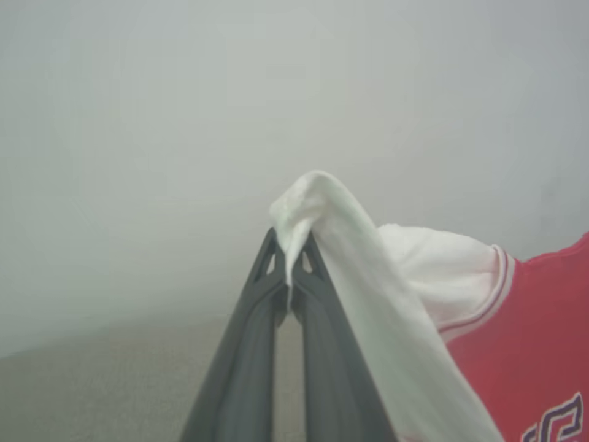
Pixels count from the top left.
depth check: the spot at pixel [519, 127] vs the spot at pixel [338, 106], which is farther
Answer in a sentence.

From the camera's viewpoint, the farther of the spot at pixel [519, 127] and the spot at pixel [338, 106] is the spot at pixel [519, 127].

Say the depth of the spot at pixel [378, 181]. Answer in a sentence.

The depth of the spot at pixel [378, 181] is 59.7 centimetres.

What's the distance to the spot at pixel [530, 108] from the camera position? Answer in a sentence.

The spot at pixel [530, 108] has a depth from the camera of 61.1 centimetres.

Say how far the spot at pixel [378, 181] is from the spot at pixel [434, 209]. Answer in a sentence.

A string stretched from the spot at pixel [378, 181] to the spot at pixel [434, 209] would measure 16.2 centimetres.

Camera-to-spot at pixel [434, 209] range? Answer in a sentence.

The range from the camera to the spot at pixel [434, 209] is 65.5 centimetres.

how far is the spot at pixel [338, 106] from the spot at pixel [154, 52] in real life
Answer in a sentence.

Measured point to point, the spot at pixel [154, 52] and the spot at pixel [338, 106] are 30.1 centimetres apart.

